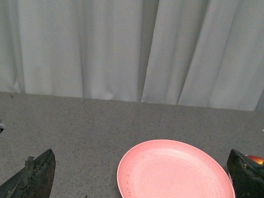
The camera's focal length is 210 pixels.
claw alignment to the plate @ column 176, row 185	right: 106 mm / down: 264 mm
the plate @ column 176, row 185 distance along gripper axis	219 mm
